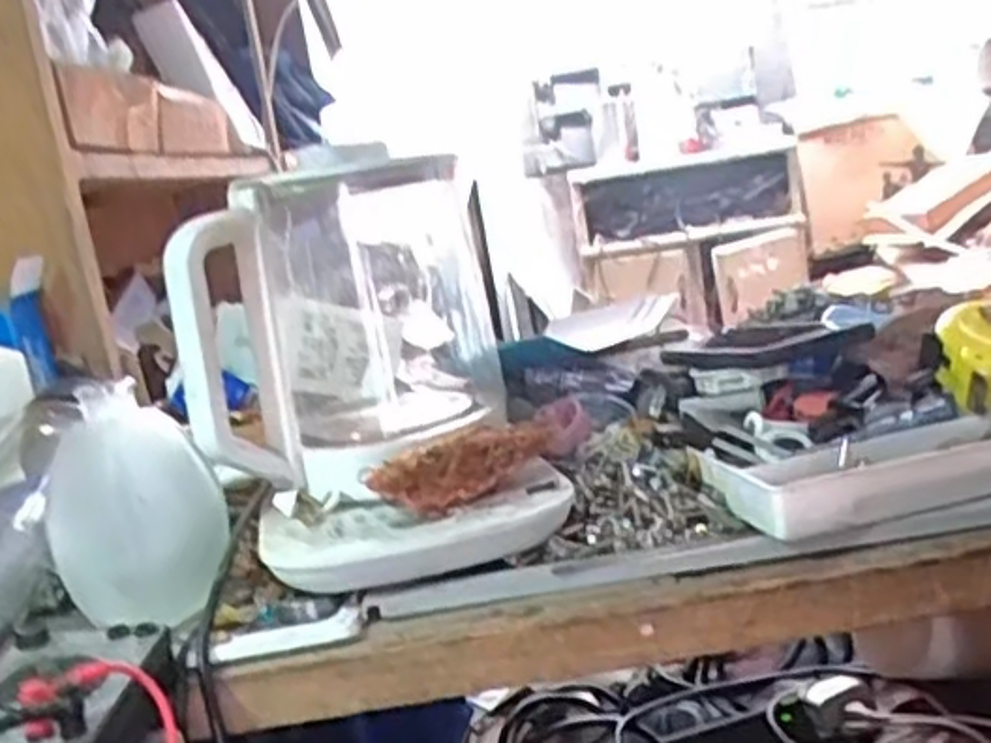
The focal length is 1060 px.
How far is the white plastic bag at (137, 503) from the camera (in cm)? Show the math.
Endpoints: (129, 378), (129, 627)
True span ≈ 13.2 cm
Span in pixels = 627 - 378 = 249 px
Distance from the camera = focal length * true span / span in pixels = 1060 * 13.2 / 249 = 56.2 cm
